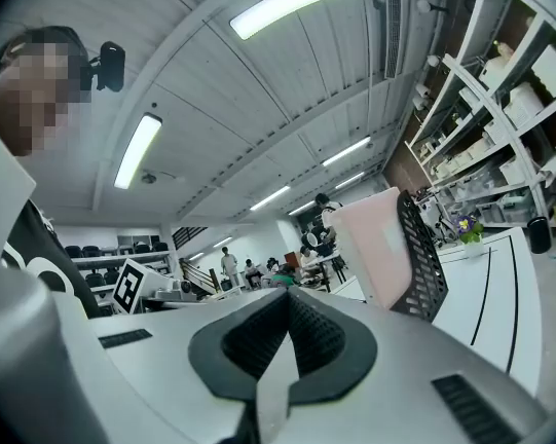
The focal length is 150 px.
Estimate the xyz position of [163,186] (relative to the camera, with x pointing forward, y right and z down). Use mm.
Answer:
(2555, -2171, -637)

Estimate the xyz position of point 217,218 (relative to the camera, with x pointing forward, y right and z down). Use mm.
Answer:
(4783, -1924, -100)

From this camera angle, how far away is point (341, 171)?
479.7 centimetres

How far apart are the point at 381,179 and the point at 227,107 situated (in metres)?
5.486

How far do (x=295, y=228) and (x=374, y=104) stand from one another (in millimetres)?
4361

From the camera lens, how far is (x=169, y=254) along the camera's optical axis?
9.548ft

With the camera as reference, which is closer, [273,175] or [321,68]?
[321,68]

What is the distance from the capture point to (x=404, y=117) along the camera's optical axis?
2602 mm

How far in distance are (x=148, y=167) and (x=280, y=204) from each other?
381.0 cm

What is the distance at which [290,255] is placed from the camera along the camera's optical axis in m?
5.096

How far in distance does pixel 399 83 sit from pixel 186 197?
5.129 m

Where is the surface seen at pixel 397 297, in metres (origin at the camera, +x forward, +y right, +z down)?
(0.248, 0.236, 0.157)

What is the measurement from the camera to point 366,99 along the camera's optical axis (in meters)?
2.179

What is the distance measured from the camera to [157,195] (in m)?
2.704

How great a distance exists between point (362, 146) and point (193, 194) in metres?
4.613

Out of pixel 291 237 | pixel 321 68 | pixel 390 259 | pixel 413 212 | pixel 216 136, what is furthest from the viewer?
pixel 291 237

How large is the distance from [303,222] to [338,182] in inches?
73.14

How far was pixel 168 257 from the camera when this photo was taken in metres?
2.968

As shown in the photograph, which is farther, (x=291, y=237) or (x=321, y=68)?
(x=291, y=237)

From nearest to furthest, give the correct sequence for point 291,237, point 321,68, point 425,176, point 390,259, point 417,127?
point 390,259 → point 321,68 → point 417,127 → point 425,176 → point 291,237

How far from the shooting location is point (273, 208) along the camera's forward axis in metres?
5.225

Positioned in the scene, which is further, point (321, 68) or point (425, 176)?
point (425, 176)

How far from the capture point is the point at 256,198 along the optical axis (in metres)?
4.656
